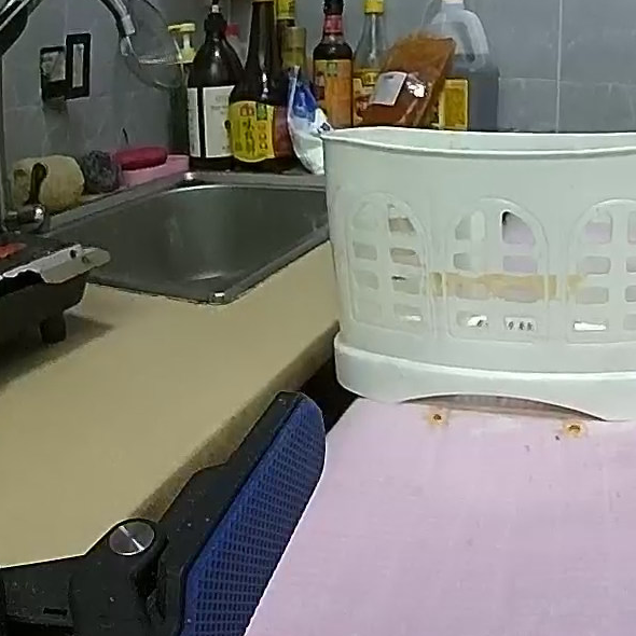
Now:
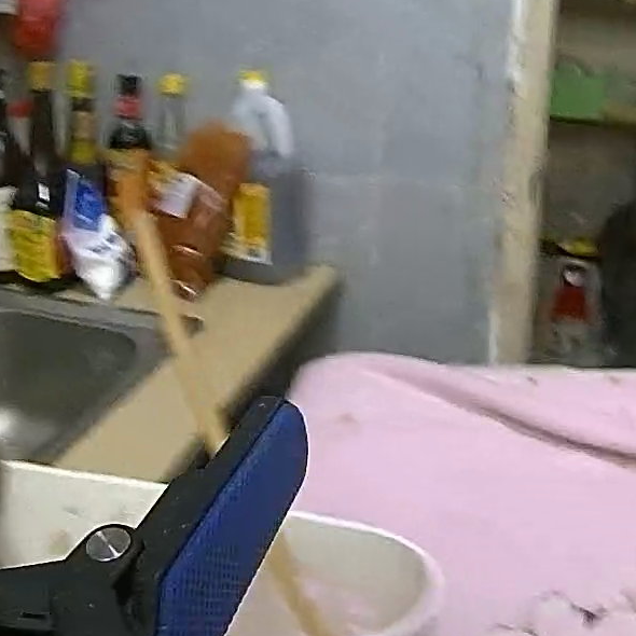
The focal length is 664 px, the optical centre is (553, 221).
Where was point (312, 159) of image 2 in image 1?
[502, 64]
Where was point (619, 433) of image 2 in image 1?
out of view
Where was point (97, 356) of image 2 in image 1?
[317, 218]
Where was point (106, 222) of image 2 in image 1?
[318, 114]
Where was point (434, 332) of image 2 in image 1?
hidden
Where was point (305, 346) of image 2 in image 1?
hidden
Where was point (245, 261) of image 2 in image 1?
hidden
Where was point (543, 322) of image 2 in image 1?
out of view
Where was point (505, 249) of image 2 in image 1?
out of view
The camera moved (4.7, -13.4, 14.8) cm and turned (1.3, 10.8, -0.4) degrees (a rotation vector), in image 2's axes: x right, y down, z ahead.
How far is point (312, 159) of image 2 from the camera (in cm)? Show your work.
Match in image 1: (502, 64)
Lens distortion: too large to triangulate
Estimated depth ≈ 81.1 cm
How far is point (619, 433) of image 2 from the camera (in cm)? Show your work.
Match in image 1: out of view, so can't triangulate
Estimated depth ≈ 45.2 cm
